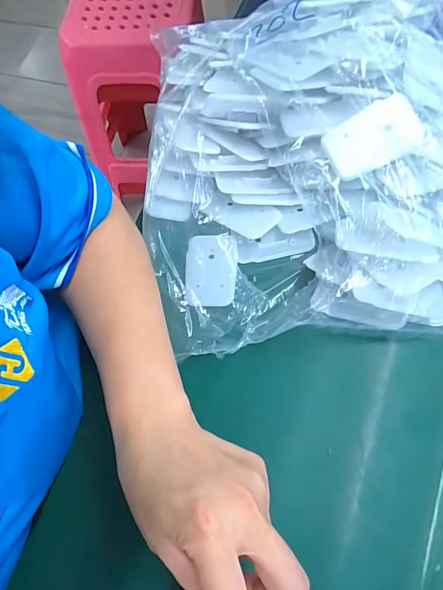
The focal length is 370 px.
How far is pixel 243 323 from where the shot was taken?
0.306 m

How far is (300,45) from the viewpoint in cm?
32.8

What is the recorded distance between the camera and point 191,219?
0.359m

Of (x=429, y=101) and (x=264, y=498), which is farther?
(x=429, y=101)

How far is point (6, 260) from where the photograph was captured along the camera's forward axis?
0.187 m

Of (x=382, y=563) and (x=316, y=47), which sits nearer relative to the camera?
(x=382, y=563)

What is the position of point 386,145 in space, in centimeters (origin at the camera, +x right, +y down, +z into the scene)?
(12.2, -10.9, 31.2)

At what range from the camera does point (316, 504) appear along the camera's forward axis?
257 mm

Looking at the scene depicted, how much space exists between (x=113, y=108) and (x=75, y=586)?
5.084ft

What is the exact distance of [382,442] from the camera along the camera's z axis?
10.48 inches

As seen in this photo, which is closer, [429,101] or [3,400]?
[3,400]

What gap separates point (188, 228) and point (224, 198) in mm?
42

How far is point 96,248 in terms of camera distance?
0.273 meters

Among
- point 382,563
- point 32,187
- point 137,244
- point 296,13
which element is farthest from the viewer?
point 296,13

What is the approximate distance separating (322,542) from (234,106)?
0.344m

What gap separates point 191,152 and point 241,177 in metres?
0.049

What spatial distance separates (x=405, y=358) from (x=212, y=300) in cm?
15.7

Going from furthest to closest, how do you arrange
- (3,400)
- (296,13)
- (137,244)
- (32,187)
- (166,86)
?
1. (166,86)
2. (296,13)
3. (137,244)
4. (32,187)
5. (3,400)

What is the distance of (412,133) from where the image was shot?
309 mm

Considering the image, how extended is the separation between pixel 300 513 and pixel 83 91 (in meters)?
1.013

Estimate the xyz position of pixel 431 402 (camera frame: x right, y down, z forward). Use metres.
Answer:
(0.153, 0.081, 0.279)

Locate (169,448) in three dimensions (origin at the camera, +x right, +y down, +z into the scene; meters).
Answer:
(-0.029, 0.085, 0.193)

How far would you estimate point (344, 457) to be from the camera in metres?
0.266
